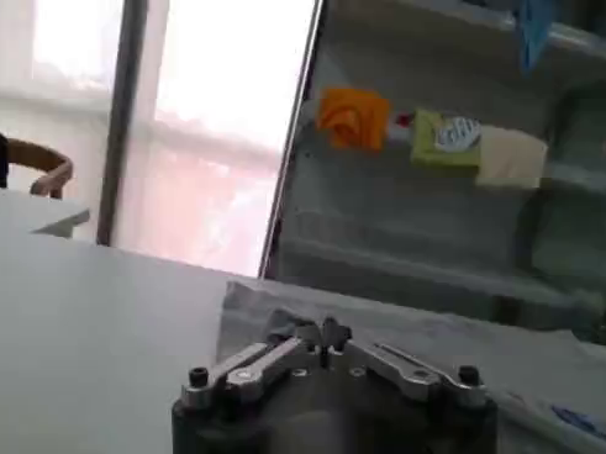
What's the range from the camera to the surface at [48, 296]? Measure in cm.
About 41.1 centimeters
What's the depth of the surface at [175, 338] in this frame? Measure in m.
About 0.388 meters
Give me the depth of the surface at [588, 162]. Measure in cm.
About 129.7 centimeters
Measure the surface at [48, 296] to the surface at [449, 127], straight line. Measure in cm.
About 101.3 centimeters
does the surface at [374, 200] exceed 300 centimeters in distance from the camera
No
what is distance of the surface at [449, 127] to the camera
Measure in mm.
About 1104 millimeters
